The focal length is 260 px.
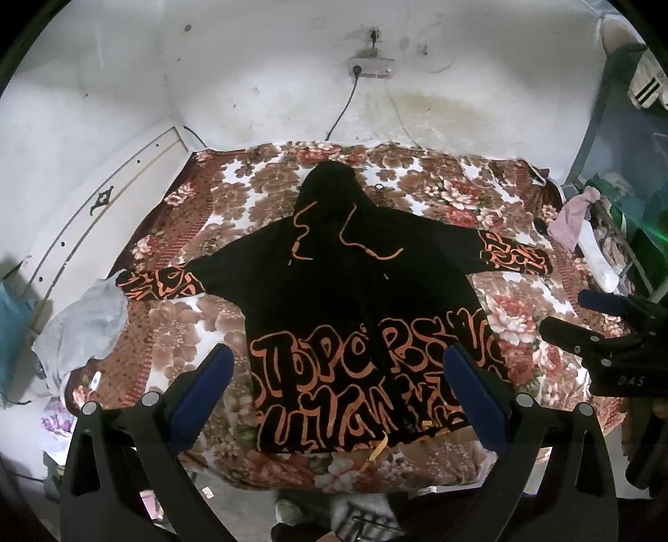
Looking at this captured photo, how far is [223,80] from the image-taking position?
0.854m

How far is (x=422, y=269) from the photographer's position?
27.70 inches

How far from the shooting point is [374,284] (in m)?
0.672

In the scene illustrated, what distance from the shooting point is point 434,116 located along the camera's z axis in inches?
37.17

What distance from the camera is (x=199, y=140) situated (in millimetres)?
1105

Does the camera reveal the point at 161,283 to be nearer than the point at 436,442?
No

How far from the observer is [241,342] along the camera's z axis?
0.550 m

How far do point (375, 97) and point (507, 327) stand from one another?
1.029m

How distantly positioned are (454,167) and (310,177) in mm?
658

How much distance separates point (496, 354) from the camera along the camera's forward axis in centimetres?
52.9

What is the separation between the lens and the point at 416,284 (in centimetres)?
67.0

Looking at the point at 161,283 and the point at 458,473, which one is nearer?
the point at 458,473

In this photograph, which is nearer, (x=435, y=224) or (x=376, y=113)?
(x=435, y=224)

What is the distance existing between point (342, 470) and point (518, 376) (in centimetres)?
47.5

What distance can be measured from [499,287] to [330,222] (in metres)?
0.582

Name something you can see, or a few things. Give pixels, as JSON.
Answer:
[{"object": "crumpled grey cloth", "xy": [84, 325]}]

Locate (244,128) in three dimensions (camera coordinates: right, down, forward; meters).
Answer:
(-0.469, -0.734, 1.066)

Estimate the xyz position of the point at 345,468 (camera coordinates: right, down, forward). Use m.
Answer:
(0.014, 0.370, 0.386)
